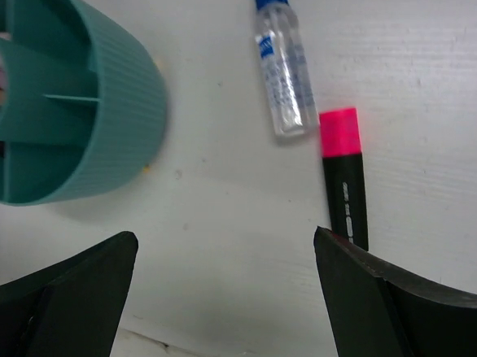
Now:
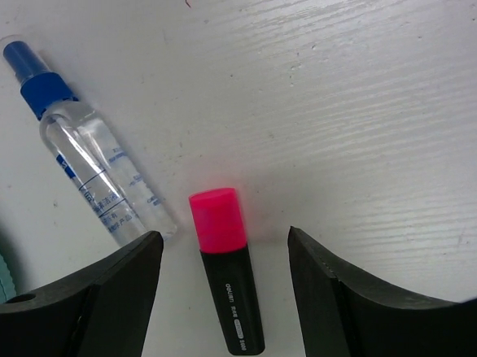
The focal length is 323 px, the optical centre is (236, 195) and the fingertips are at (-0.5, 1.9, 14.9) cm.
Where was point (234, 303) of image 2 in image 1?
[348, 201]
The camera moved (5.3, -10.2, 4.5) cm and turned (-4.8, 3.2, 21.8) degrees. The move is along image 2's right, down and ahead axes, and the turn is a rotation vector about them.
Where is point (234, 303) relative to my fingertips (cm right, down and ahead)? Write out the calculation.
Same point in image 1: (348, 201)
Lens distortion: small
Without the rotation = (348, 201) rotated by (4.8, -3.2, -21.8) degrees = (319, 136)
Parallax in y = 136 - 303 = -167 px
Pixels from centre = 136 - 195 = -59 px
Depth = (focal length * move down - pixels from centre * move ahead) / parallax = (323 * (-10.2) - (-59) * 4.5) / (-167) = (-3294.6 - (-265.5)) / (-167) = -3029.1 / (-167) = 18.1 cm
Right of the camera = (x - centre x) * depth / focal length = (234 - 236) * 18.1 / 323 = -0.1 cm
Down from the camera = (y - centre y) * depth / focal length = (303 - 195) * 18.1 / 323 = 6.1 cm
From the fingertips = (right, down, depth) - fingertips = (-0.1, 6.1, 18.1) - (-0.5, 1.9, 14.9) = (0.4, 4.2, 3.2) cm
Is that point where the fingertips would close? no
